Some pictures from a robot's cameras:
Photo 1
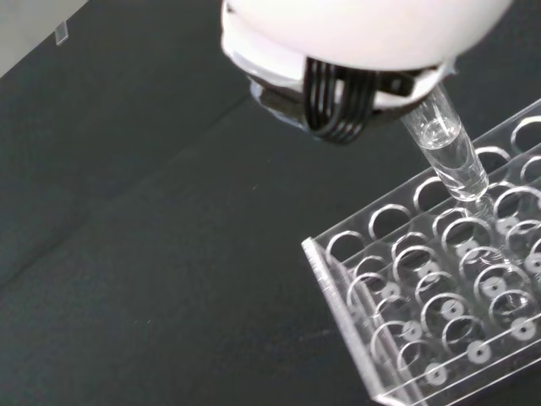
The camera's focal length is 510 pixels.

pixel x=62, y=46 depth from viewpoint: 0.625 metres
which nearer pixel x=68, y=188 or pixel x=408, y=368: pixel x=408, y=368
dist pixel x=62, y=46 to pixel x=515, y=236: 0.559 metres
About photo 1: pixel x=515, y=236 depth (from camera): 0.265 metres
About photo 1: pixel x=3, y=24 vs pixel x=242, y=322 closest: pixel x=242, y=322
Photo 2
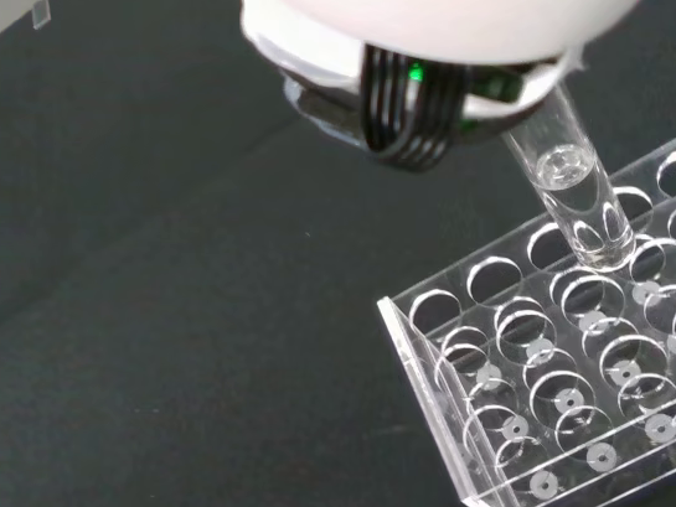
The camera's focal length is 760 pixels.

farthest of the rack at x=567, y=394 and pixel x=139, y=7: pixel x=139, y=7
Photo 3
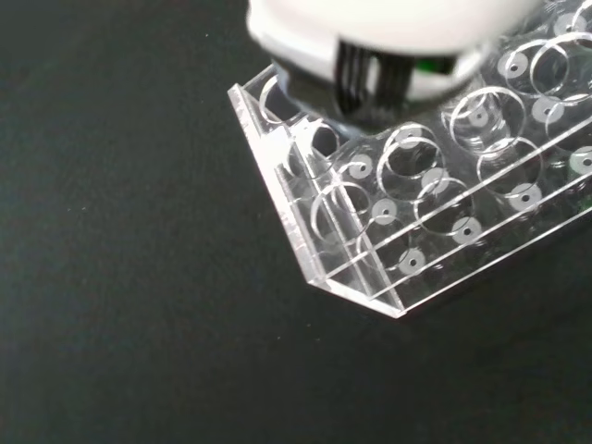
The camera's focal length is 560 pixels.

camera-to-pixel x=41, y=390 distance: 0.311 metres
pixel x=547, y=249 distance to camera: 0.205 metres
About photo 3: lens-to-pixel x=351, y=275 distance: 0.188 metres
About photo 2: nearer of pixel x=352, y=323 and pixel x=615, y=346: pixel x=615, y=346
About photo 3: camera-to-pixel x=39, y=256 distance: 0.341 metres
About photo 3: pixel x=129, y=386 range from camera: 0.282 metres
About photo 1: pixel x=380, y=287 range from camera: 0.290 metres
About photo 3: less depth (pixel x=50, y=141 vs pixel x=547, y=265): pixel x=547, y=265
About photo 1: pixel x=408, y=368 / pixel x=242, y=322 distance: 0.115 metres
